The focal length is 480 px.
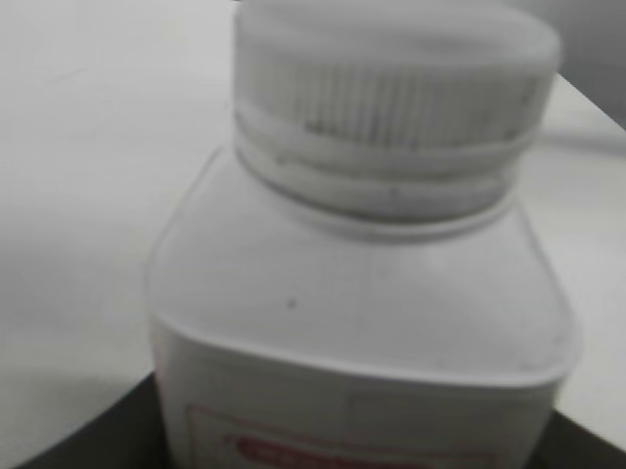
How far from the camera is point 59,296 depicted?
16.6cm

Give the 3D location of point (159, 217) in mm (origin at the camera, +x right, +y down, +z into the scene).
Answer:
(-67, -1, 211)

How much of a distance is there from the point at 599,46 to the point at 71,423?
0.65 metres

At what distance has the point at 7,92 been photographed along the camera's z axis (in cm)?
28.9

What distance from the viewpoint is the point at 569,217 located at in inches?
10.02

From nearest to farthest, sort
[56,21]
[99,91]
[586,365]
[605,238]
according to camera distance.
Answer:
[586,365] < [605,238] < [99,91] < [56,21]

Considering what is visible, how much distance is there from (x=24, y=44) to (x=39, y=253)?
24.8cm

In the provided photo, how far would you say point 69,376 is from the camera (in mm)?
141

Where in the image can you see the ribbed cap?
(391,94)

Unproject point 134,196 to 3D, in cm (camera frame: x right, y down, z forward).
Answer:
(-8.1, -1.0, 22.1)

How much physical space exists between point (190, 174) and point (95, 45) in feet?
0.66

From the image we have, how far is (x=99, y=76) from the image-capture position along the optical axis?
0.33 meters

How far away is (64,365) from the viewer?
0.471 feet

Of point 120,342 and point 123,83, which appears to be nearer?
point 120,342

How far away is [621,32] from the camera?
559mm

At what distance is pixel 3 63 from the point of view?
12.68 inches

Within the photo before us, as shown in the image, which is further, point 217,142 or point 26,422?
point 217,142

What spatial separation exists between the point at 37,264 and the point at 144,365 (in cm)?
6.4
